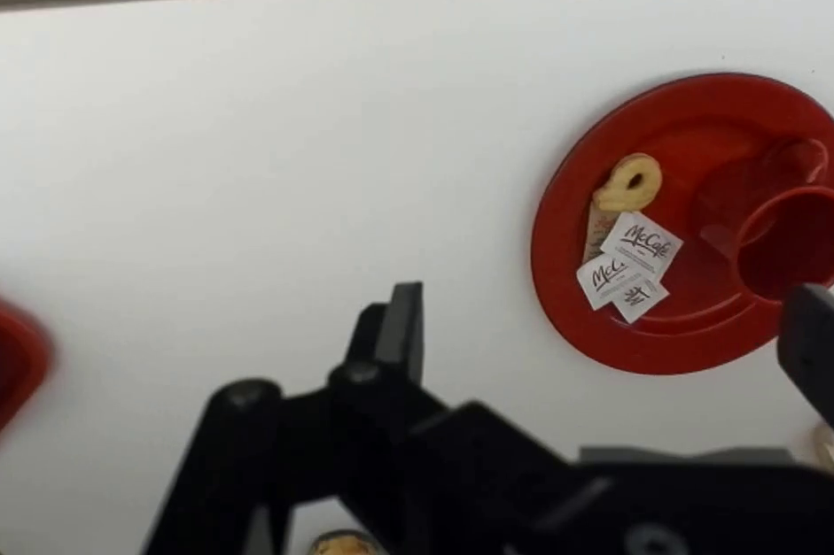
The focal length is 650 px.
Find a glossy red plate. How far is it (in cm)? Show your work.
Location: (559, 245)
Opposite edges: (598, 361), (773, 80)
Size in the image = sqrt((773 - 598)**2 + (361 - 80)**2) = 331 px
True size ~ 26.0 cm
Depth = focal length * true size / size in the image = 650 * 26.0 / 331 = 51.1 cm
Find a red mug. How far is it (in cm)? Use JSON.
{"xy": [797, 241], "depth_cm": 50.0}
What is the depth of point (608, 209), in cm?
49.3
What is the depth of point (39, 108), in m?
0.43
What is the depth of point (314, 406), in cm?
11.5
